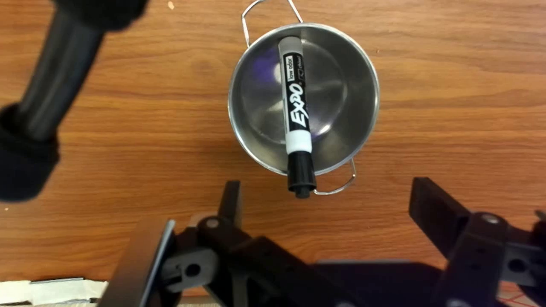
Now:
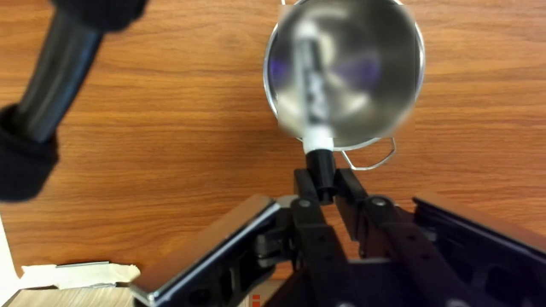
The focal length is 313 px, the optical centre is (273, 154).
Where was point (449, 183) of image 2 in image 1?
hidden
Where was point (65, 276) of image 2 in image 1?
[39, 292]
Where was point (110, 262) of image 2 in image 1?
[84, 278]
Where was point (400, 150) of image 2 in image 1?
[368, 171]
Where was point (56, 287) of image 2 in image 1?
[30, 303]
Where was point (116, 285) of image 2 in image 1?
[90, 300]
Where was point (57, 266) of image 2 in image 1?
[31, 282]
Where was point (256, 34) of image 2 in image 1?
[228, 61]
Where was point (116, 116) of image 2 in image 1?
[92, 136]
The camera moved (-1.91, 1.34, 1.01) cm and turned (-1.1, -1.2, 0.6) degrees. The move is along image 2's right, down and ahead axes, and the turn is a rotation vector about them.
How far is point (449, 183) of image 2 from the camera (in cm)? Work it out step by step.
Same point in image 1: hidden, so can't triangulate
Depth by eye ≈ 29.1 cm
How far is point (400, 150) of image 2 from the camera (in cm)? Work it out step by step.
Same point in image 1: (368, 171)
Lens distortion: small
With the camera's turn undone = (368, 171) rotated by (1.1, 1.2, -0.6) degrees = (375, 164)
Disparity in x = 375 - 400 = -25 px
Pixels from centre = 375 - 273 = 102 px
Depth = (focal length · move right - pixels from centre · move ahead) / disparity = (313 · (-1.91) - 102 · 1.01) / (-25) = (-597.83 - 103.02) / (-25) = -700.85 / (-25) = 28.0 cm
